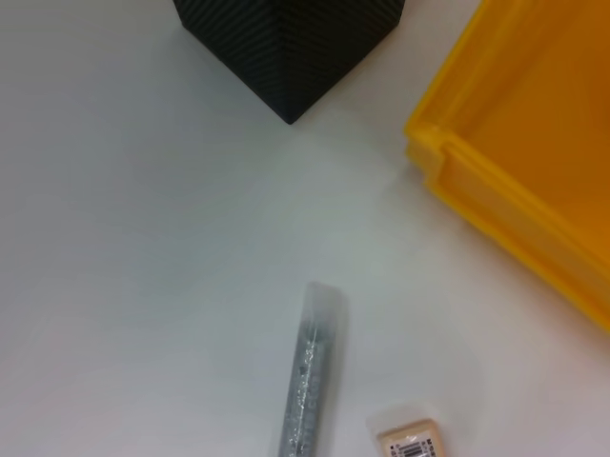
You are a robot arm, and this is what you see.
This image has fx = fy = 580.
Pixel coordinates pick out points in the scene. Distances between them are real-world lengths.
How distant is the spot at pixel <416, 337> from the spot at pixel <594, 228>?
0.087 m
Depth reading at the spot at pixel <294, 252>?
0.244 m
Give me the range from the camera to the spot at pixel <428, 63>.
0.262 m
